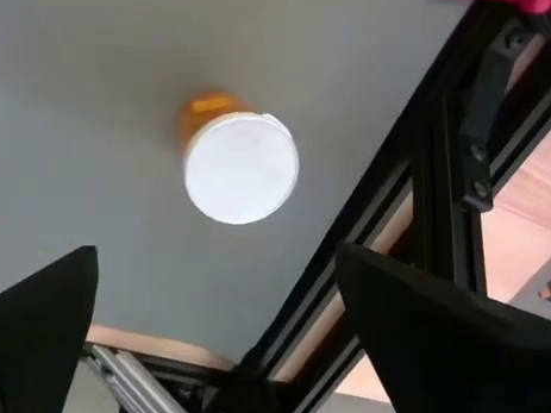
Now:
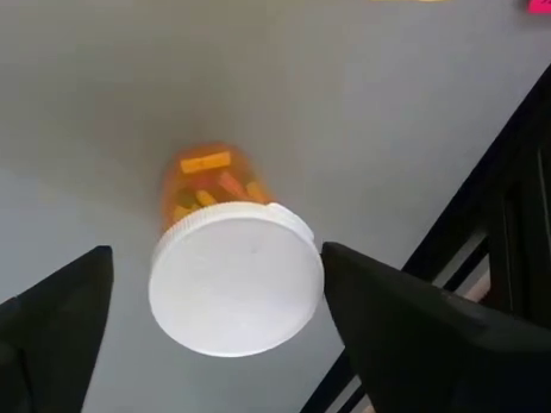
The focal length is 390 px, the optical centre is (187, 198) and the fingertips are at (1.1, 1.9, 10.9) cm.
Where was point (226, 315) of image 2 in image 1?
[236, 193]
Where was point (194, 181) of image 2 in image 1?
[204, 116]
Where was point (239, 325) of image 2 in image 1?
[245, 194]
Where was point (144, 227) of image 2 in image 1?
[164, 157]
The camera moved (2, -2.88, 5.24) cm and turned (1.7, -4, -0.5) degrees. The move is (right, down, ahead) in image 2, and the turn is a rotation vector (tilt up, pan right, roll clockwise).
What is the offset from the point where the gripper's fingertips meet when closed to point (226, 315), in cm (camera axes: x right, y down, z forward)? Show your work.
Match in image 1: (236, 193)
Lens distortion: small
With the camera's turn undone = (236, 193) rotated by (-1.7, 4, 0.5) degrees = (264, 205)
Shift in y = 205 - 315 = -110 px
Pixels from centre = 205 - 198 = 7 px
Depth = (focal length * move down - pixels from centre * move ahead) / shift = (390 * (-2.88) - 7 * 5.24) / (-110) = (-1123.2 - 36.68) / (-110) = -1159.88 / (-110) = 10.5 cm
Right of the camera = (x - centre x) * depth / focal length = (226 - 187) * 10.5 / 390 = 1.1 cm
Down from the camera = (y - centre y) * depth / focal length = (315 - 198) * 10.5 / 390 = 3.1 cm
From the fingertips = (right, down, depth) - fingertips = (1.1, 3.1, 10.5) - (1.1, 1.9, 10.9) = (0.0, 1.2, -0.4) cm
Is that point where the fingertips would close? maybe
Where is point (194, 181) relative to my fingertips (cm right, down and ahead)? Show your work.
Match in image 1: (204, 116)
Lens distortion: small
With the camera's turn undone = (204, 116) rotated by (-1.7, 4, 0.5) degrees = (232, 128)
Shift in y = 128 - 181 = -53 px
Pixels from centre = 128 - 198 = -70 px
Depth = (focal length * move down - pixels from centre * move ahead) / shift = (390 * (-2.88) - (-70) * 5.24) / (-53) = (-1123.2 - (-366.8)) / (-53) = -756.4 / (-53) = 14.3 cm
Right of the camera = (x - centre x) * depth / focal length = (194 - 187) * 14.3 / 390 = 0.3 cm
Down from the camera = (y - centre y) * depth / focal length = (181 - 198) * 14.3 / 390 = -0.6 cm
From the fingertips = (right, down, depth) - fingertips = (0.3, -0.6, 14.3) - (1.1, 1.9, 10.9) = (-0.8, -2.5, 3.4) cm
Is that point where the fingertips would close? no
